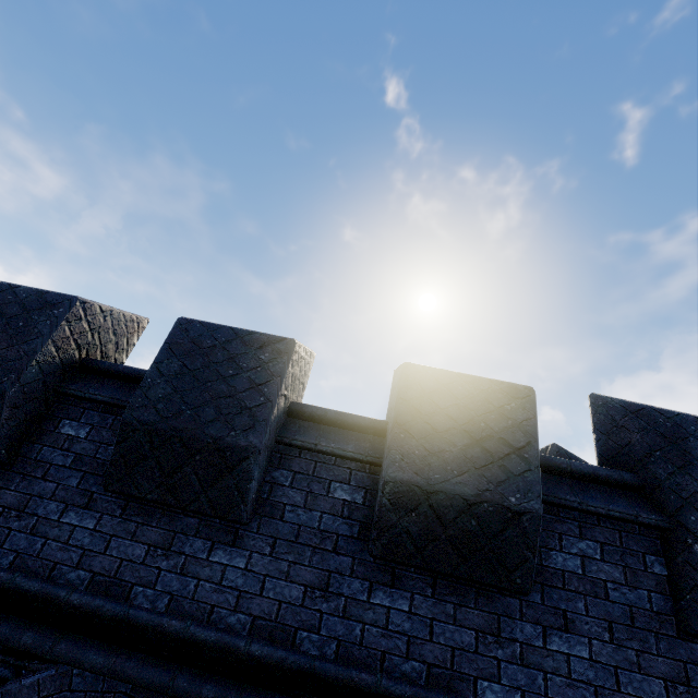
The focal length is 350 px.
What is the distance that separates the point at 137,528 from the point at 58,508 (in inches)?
32.3

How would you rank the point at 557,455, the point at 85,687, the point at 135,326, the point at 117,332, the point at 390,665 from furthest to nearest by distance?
the point at 557,455, the point at 135,326, the point at 117,332, the point at 85,687, the point at 390,665

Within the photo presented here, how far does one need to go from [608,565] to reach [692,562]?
0.69 m

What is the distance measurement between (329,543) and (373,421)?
1.26 m

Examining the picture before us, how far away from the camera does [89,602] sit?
2943 millimetres

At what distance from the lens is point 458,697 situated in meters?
2.71

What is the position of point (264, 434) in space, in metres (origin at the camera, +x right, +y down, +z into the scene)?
(-0.78, 0.79, 3.22)

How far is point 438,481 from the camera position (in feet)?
9.98

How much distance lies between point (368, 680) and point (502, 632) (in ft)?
3.87

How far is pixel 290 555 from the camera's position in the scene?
125 inches

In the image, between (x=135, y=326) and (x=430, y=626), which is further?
(x=135, y=326)

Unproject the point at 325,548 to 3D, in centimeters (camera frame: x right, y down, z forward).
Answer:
(-22, 184, 322)

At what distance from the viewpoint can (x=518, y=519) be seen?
2947mm

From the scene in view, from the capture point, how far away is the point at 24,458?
3.56 m

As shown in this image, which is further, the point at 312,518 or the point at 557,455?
the point at 557,455

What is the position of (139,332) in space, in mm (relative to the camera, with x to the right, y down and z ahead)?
(-3027, -244, 5031)

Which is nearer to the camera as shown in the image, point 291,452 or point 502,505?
point 502,505

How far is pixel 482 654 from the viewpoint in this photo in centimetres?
287

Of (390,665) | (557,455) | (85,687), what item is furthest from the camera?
(557,455)

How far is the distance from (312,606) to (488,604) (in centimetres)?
152

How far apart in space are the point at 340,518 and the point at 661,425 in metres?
3.51

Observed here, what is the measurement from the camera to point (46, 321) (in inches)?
148

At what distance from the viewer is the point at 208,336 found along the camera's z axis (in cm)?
370
